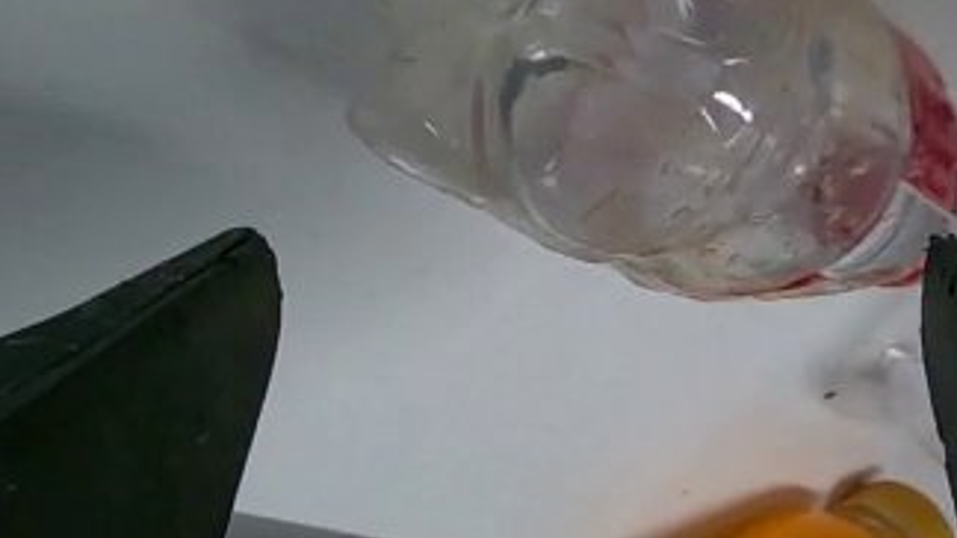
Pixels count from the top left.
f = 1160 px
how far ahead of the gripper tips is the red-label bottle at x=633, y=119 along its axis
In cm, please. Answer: Something like 0.6 centimetres.
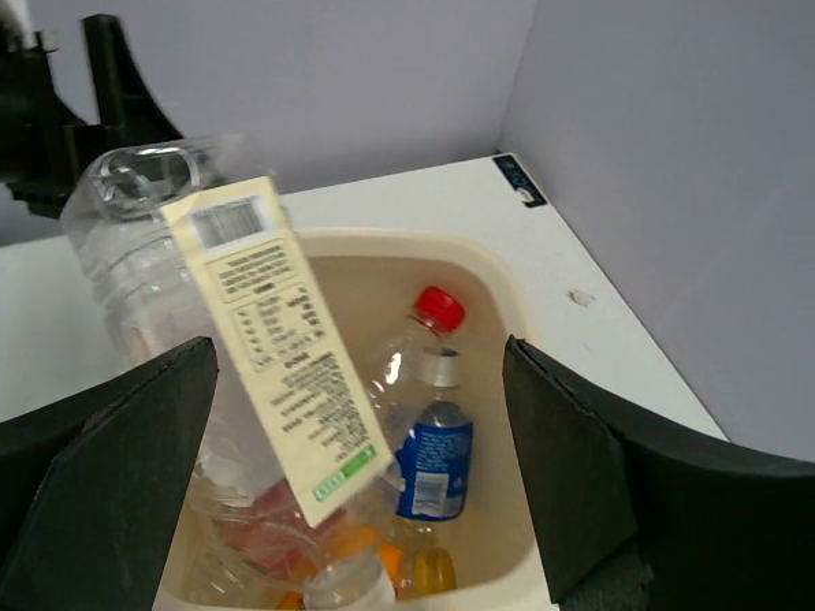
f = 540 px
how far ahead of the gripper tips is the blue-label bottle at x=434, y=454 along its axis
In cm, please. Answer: Something like 6.0 centimetres.
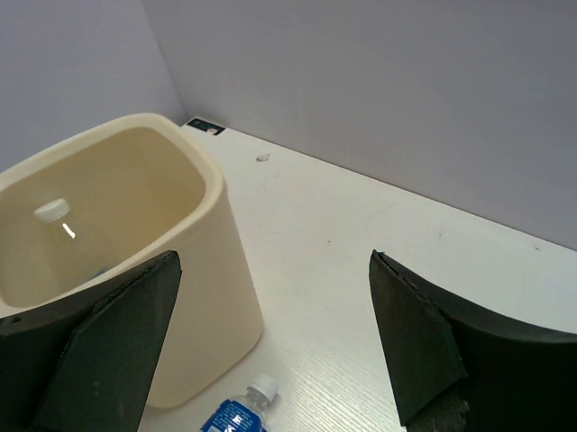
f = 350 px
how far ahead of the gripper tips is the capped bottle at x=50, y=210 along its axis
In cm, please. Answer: Something like 16.0 centimetres.
